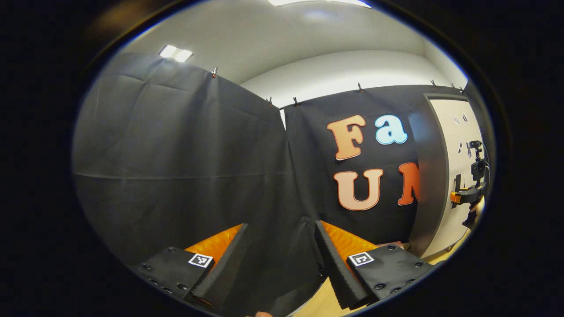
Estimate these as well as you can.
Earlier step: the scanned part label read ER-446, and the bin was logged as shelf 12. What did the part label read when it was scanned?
ER-446

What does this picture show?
It shows a wide, round view past a two-jawed gripper toward black curtains, with large colorful letters on the right.

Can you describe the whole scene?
A fisheye view shows a room with black curtains hung along its walls and a pale ceiling with lights above. Large colorful letters are fixed to the curtain on the right, next to a panel or doorway with some equipment near it. Two gripper jaws with orange parts and square black-and-white markers reach in from the bottom.

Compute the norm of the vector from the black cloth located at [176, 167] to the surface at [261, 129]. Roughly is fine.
around 21 inches

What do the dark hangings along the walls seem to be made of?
They seem to be made of black fabric.

